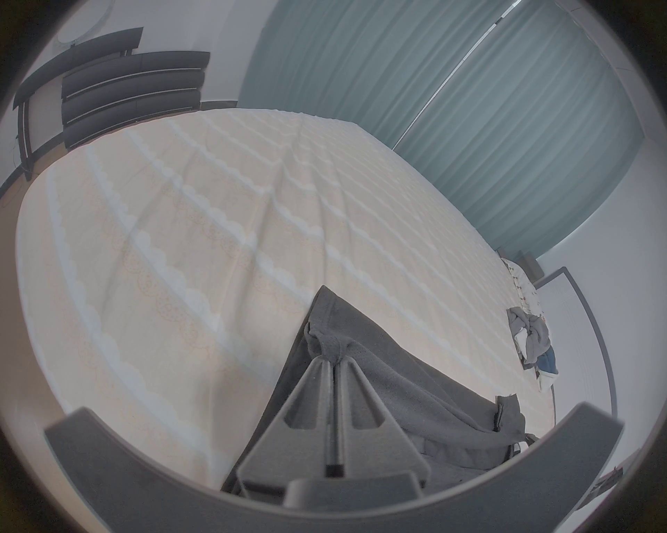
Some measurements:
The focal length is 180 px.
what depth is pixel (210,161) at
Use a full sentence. The depth at pixel (210,161) is 206 millimeters.
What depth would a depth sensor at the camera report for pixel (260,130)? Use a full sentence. The estimated depth of pixel (260,130) from the camera is 326 millimeters.
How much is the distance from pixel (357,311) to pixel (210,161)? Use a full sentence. The vector from pixel (357,311) to pixel (210,161) has a length of 281 millimeters.
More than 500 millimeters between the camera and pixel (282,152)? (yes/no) no
